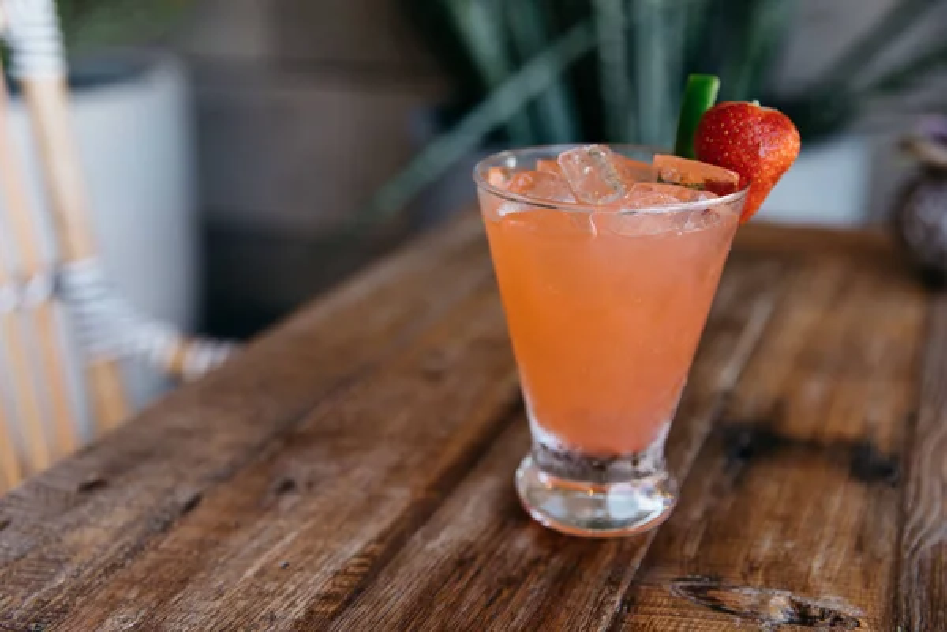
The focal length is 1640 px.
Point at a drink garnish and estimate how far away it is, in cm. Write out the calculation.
Location: (731, 142)
Endpoints: (679, 120), (788, 168)
Size in the image = sqrt((788 - 679)^2 + (168 - 120)^2) = 119 px
Actual size: about 3.8 cm
Distance from the camera = focal length * actual size / size in the image = 1640 * 3.8 / 119 = 52.4 cm
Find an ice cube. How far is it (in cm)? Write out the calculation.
Location: (663, 195)
Endpoints: (622, 199), (715, 195)
Size in the image = sqrt((715 - 622)^2 + (199 - 195)^2) = 93 px
Actual size: about 2.9 cm
Distance from the camera = focal length * actual size / size in the image = 1640 * 2.9 / 93 = 51.1 cm
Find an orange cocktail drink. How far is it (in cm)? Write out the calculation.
Location: (602, 319)
Endpoints: (598, 146), (602, 531)
Size in the image = sqrt((602 - 598)^2 + (531 - 146)^2) = 385 px
Actual size: about 12.6 cm
Distance from the camera = focal length * actual size / size in the image = 1640 * 12.6 / 385 = 53.7 cm
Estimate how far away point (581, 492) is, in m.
0.554
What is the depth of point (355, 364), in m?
0.684
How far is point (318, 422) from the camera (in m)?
0.626
